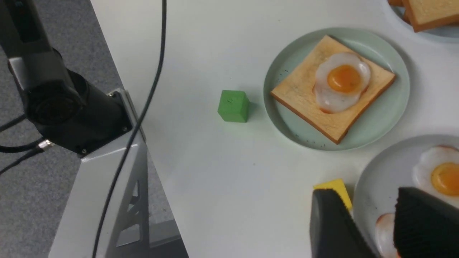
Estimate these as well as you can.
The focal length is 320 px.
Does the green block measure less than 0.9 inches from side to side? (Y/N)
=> N
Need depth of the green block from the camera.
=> 17.7 inches
